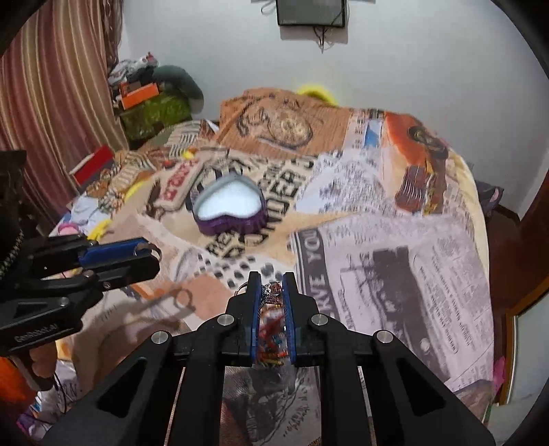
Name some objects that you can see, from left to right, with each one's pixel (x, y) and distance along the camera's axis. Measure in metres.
1. orange box: [135, 97]; 1.052 m
2. green bag: [143, 121]; 1.243 m
3. dark green pillow: [175, 75]; 1.145 m
4. purple heart-shaped box: [209, 223]; 0.272 m
5. yellow round object: [315, 91]; 1.148 m

